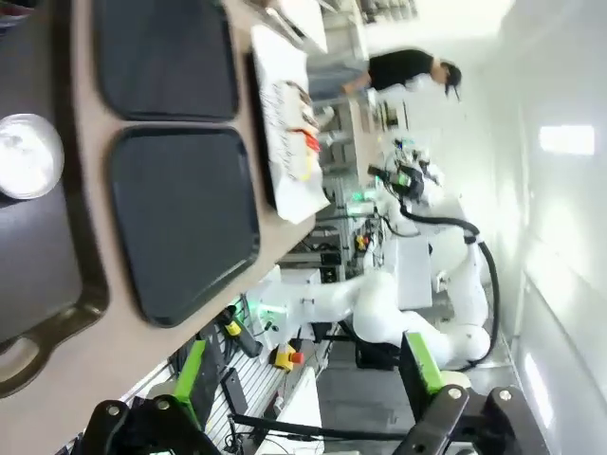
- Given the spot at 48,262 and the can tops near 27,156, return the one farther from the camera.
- The spot at 48,262
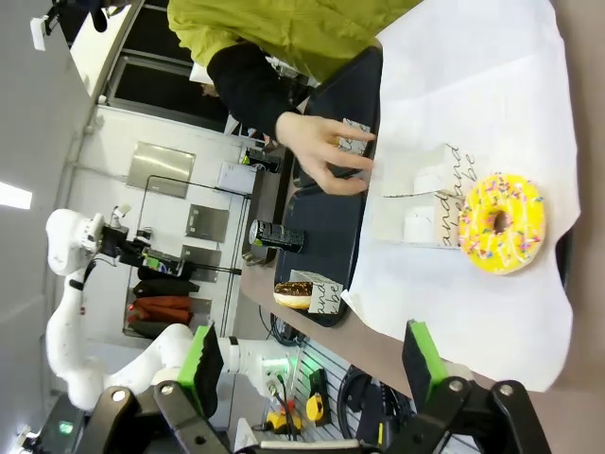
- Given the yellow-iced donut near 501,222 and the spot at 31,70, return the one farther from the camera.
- The spot at 31,70
